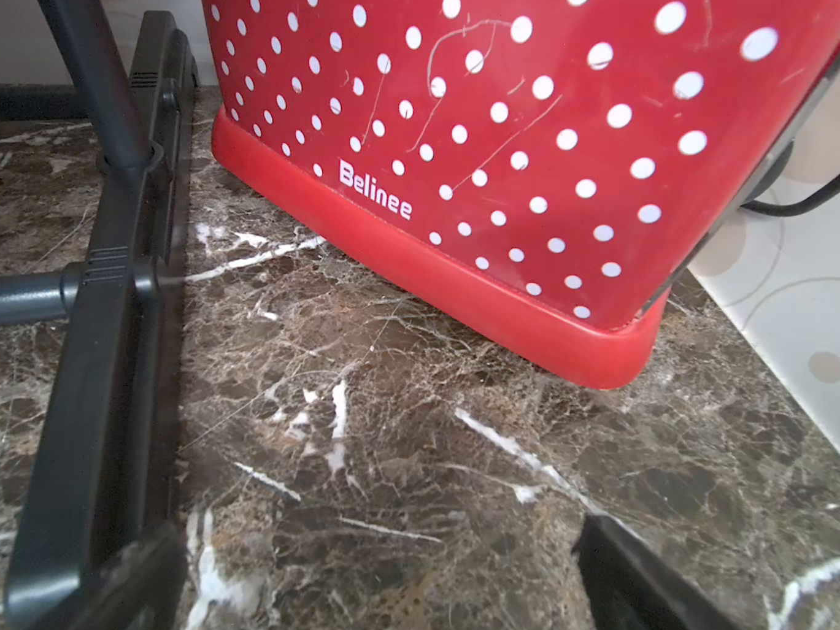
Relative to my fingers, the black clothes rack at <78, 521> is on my left.
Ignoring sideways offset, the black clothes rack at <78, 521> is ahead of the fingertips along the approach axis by 0.015 m.
